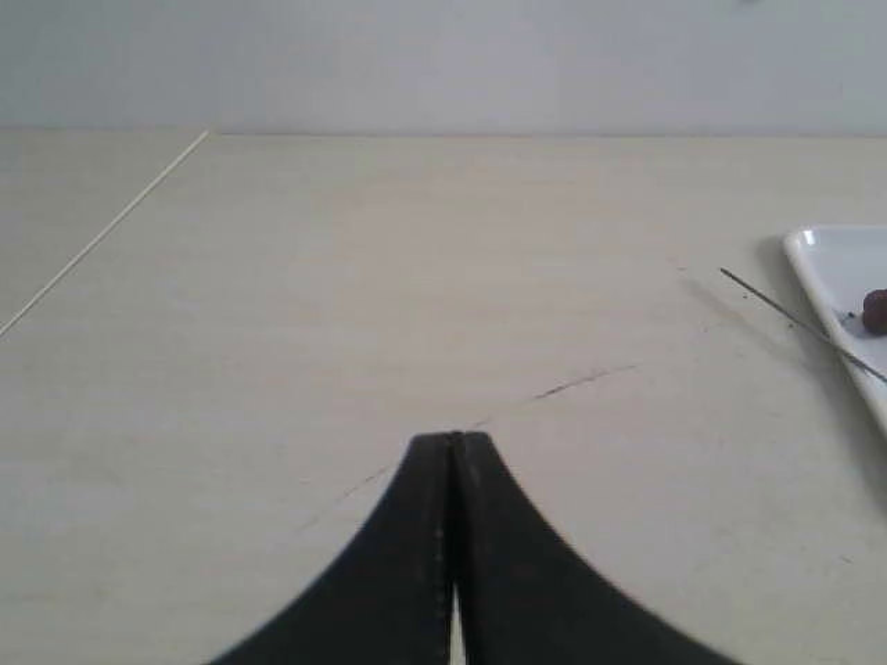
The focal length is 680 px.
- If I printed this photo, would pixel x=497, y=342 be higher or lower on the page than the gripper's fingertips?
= Higher
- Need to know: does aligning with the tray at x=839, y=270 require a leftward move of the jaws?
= No
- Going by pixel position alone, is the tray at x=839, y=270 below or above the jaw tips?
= Above
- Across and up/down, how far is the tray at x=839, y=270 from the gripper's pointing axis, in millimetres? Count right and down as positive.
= [260, 69]
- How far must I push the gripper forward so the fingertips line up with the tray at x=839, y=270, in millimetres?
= 332
